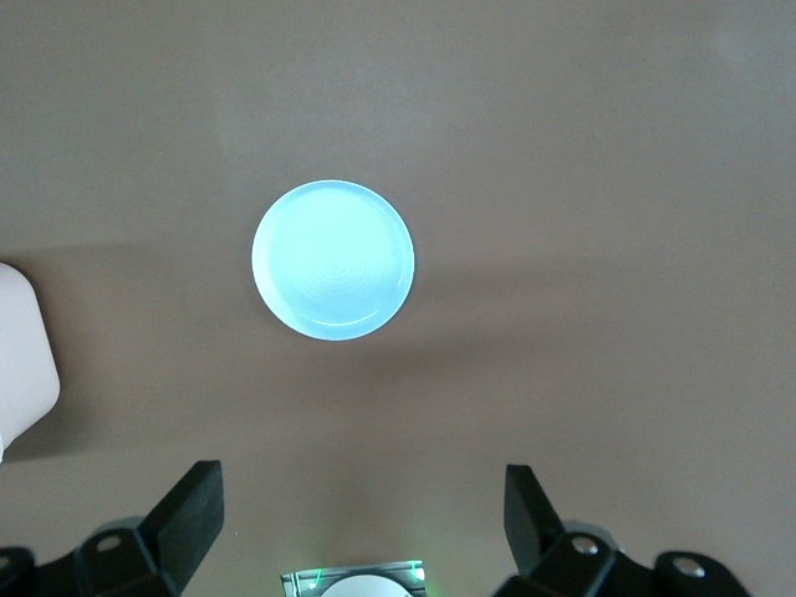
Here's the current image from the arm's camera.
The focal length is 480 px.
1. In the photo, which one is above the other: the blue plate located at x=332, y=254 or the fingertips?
the blue plate located at x=332, y=254
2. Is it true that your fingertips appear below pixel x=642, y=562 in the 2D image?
no
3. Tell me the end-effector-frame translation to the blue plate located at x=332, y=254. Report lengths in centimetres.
6.5 to the left, then 6.7 up, then 40.6 forward
